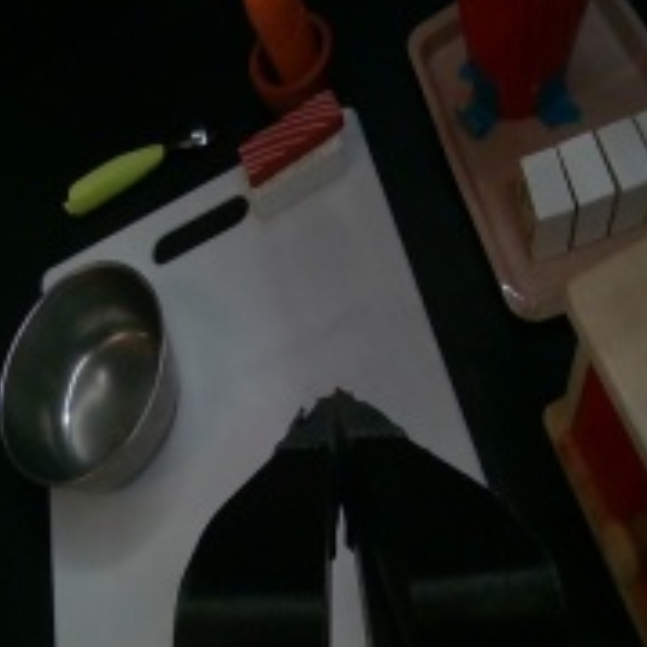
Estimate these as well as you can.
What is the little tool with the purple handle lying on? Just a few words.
Its handle is green; a black surface.

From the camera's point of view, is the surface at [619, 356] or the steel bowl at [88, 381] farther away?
steel bowl at [88, 381]

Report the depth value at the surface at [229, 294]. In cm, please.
43.1

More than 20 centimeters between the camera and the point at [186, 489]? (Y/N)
Y

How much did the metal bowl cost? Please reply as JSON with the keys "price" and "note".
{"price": null, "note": "The photo doesn't show what the bowl cost."}

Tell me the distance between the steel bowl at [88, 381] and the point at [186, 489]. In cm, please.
11.4

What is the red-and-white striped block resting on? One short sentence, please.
It is resting on the white board with the handle slot.

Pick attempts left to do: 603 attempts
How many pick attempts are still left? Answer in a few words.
603 attempts

